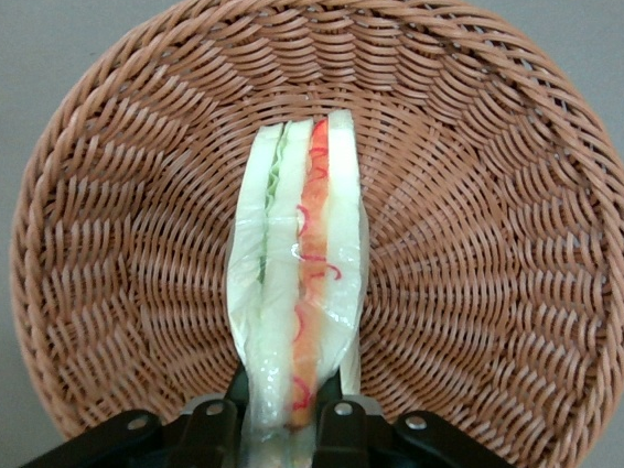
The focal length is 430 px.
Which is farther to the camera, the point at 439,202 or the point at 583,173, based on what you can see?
the point at 439,202

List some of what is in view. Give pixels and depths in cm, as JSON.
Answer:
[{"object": "sandwich", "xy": [296, 312], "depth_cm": 14.6}]

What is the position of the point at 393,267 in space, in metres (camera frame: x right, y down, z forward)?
(0.045, 0.018, 0.234)

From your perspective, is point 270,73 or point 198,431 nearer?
point 198,431

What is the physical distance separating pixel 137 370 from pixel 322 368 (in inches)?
6.13

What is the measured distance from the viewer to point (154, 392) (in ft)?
0.816

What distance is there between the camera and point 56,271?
215 mm

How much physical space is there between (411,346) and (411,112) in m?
0.128

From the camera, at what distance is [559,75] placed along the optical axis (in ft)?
0.559

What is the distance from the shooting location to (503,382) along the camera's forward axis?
23.1 centimetres

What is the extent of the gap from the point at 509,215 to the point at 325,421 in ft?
0.535

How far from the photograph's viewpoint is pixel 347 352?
142mm

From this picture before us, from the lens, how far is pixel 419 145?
22.1cm

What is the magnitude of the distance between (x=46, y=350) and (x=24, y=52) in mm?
163

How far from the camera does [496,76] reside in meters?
0.178

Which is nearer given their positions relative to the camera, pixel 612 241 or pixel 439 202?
pixel 612 241

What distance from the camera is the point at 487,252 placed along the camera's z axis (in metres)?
0.225

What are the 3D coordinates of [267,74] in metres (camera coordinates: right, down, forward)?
(-0.022, -0.079, 0.213)
